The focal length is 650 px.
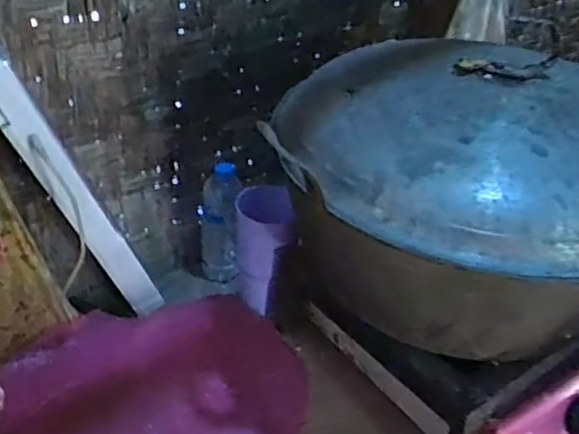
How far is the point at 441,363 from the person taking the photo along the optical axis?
2.283 ft

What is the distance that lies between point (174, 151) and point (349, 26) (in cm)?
37.4

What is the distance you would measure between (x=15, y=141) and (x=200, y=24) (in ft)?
1.086

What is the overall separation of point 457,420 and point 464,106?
328 mm

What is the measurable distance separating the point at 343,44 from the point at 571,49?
72.5 centimetres

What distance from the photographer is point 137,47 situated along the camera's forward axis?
865 mm

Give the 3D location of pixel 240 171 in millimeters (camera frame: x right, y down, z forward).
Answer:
(-86, -78, 1114)

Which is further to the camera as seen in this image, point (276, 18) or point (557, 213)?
point (276, 18)

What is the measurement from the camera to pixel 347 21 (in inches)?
43.28

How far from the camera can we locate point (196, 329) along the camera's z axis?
35.30 inches

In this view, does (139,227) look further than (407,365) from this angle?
Yes

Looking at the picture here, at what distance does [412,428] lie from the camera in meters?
0.793

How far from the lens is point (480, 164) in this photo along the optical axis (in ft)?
1.906

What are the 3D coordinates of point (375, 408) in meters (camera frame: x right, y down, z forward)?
(0.107, 0.241, 0.824)

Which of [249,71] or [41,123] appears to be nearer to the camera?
[41,123]

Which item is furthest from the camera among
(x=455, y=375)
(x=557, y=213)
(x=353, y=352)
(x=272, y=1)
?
(x=272, y=1)

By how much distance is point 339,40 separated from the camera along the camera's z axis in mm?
1105

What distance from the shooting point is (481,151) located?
1.966 feet

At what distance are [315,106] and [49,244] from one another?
465 mm

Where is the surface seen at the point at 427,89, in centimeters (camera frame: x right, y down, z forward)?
(14.7, -13.7, 69.8)

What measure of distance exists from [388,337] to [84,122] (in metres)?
0.501

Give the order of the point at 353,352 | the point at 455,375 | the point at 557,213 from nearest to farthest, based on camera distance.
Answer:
the point at 557,213, the point at 455,375, the point at 353,352

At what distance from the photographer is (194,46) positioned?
0.930 metres
